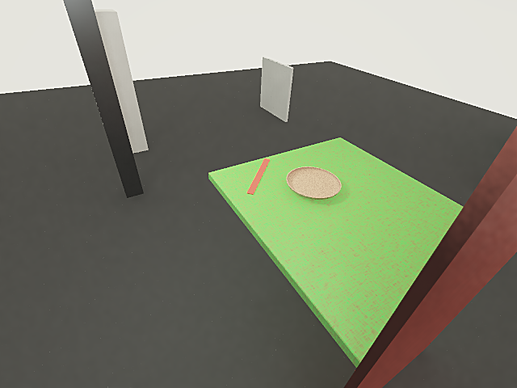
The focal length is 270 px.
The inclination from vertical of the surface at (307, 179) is 90°.
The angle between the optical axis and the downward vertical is 52°.
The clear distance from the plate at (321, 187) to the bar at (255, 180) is 97 millimetres.
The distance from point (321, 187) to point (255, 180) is 247 millimetres.
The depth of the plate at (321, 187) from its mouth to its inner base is 19 millimetres.
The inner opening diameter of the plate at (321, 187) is 194 millimetres.
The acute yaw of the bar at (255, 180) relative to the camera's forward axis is 13°.
